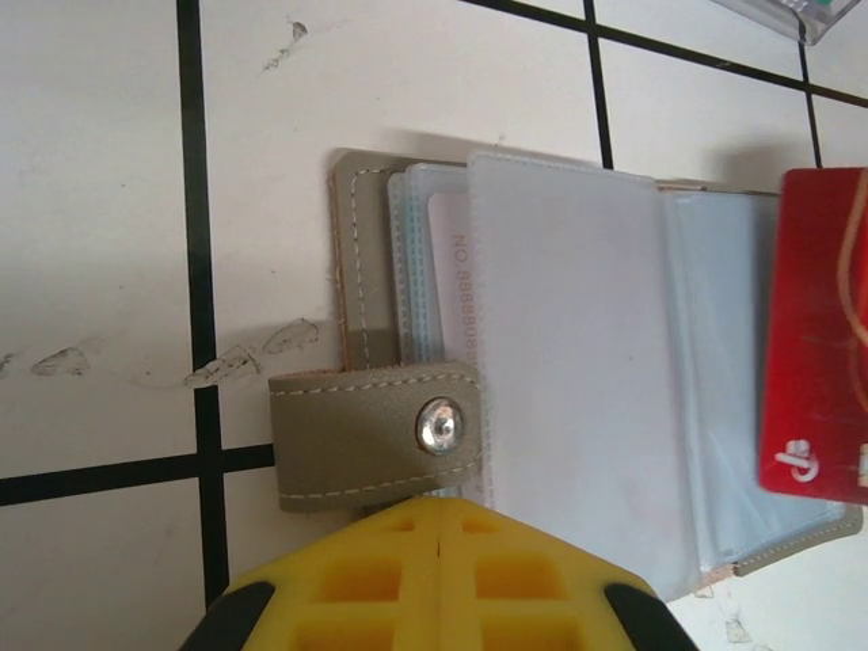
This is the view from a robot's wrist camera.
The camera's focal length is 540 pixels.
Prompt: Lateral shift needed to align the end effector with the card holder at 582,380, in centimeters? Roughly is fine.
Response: Right by 3 centimeters

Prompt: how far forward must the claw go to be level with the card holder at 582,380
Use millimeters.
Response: 28 millimeters

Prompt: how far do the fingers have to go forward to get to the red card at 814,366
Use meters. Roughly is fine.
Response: 0.05 meters

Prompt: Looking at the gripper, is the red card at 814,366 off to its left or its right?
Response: Right

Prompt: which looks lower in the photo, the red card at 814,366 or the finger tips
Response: The finger tips

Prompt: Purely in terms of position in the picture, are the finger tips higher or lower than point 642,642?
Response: Higher

